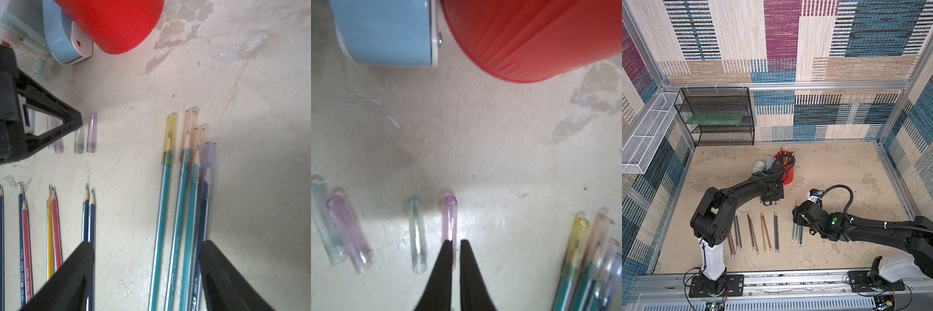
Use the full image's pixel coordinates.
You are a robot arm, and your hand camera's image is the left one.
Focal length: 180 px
The gap from the gripper tips to the red cup @ (116, 24) is around 21.3 cm.
